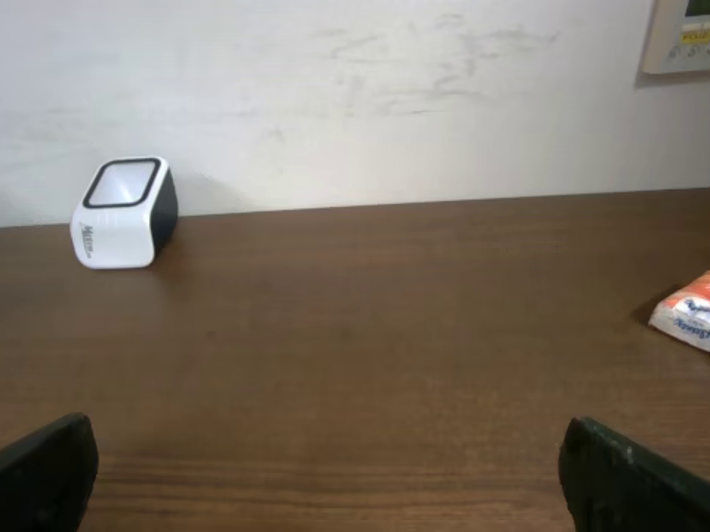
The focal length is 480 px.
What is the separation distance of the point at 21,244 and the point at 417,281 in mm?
500

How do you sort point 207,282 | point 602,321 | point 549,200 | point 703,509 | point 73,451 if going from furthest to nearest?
point 549,200 > point 207,282 > point 602,321 > point 73,451 > point 703,509

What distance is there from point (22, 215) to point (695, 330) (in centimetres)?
76.7

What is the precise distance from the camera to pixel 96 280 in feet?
1.625

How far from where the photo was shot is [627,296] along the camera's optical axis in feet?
1.419

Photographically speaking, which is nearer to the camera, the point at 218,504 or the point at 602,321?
the point at 218,504

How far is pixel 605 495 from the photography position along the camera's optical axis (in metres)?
0.083

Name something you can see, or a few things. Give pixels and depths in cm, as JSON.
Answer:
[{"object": "white wall", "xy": [374, 89], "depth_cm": 56.9}]

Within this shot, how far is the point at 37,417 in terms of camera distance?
0.328 metres

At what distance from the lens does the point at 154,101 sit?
56.6cm

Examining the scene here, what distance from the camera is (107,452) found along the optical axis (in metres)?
0.301

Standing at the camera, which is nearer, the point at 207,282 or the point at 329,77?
the point at 207,282

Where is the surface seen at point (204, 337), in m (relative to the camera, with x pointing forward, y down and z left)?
(0.404, 0.061, 0.129)

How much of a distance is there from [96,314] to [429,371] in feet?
1.024

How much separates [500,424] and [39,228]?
630mm

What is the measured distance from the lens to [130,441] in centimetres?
30.9

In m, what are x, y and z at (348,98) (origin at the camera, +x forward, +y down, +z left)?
(0.573, -0.201, 0.009)

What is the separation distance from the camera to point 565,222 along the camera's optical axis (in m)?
0.567
